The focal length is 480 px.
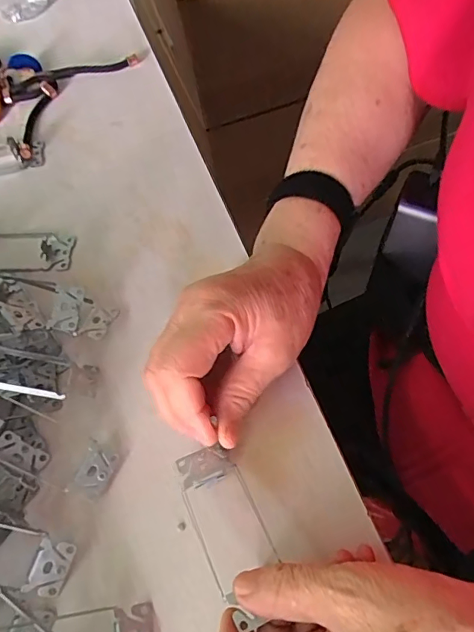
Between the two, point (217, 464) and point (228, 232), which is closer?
point (217, 464)

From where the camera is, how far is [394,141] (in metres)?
0.348

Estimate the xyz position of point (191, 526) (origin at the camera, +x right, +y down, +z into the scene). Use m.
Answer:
(-0.028, 0.131, 0.283)

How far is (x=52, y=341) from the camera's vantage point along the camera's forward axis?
0.354m

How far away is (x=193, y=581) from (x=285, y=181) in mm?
266

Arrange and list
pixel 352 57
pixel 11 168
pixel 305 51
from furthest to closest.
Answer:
pixel 305 51, pixel 11 168, pixel 352 57

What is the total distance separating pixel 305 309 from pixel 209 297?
6.2cm

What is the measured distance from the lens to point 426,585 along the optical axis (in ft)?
0.645

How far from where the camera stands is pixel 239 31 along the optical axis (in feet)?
2.503

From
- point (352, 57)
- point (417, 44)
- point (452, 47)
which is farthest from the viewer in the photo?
point (352, 57)

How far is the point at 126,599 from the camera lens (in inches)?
10.51

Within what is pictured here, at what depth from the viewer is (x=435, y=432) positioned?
1.148ft

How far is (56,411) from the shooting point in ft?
1.086

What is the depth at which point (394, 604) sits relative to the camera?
19.0 centimetres

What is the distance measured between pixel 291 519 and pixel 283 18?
755mm

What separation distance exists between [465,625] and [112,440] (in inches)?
8.96

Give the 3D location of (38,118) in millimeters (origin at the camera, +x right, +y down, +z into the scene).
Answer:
(-185, -181, 483)

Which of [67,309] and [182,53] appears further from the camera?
[182,53]

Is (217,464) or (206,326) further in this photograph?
(217,464)

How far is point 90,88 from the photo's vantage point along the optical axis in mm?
501

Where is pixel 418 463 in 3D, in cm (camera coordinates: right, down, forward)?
(14.5, 12.0, 36.6)

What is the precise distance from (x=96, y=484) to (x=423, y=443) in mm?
243

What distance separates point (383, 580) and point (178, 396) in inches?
5.28
